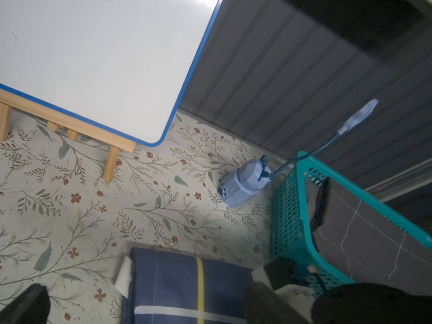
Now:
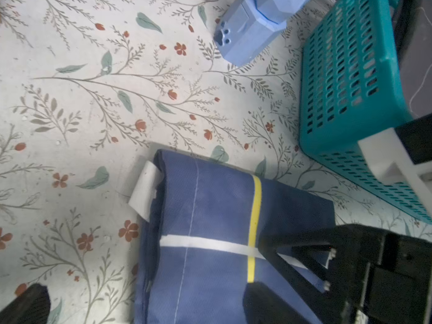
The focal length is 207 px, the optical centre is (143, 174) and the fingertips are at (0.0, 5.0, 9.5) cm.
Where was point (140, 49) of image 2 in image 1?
[175, 195]
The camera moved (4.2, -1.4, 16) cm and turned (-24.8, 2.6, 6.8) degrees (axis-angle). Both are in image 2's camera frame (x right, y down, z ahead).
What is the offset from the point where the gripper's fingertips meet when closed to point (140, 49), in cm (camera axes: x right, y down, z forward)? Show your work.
Same point in image 1: (175, 195)
Lens distortion: small, but non-square pixels can throw off triangulation
Estimated depth ≈ 22.2 cm
Right of the camera ≈ -0.4 cm
Down from the camera ≈ -12.5 cm
From the fingertips = (right, down, depth) - fingertips = (-0.4, -12.5, 22.2) - (0.0, 5.0, 9.5) = (-0.4, -17.5, 12.7) cm
Would closing now pinch that exact spot? no
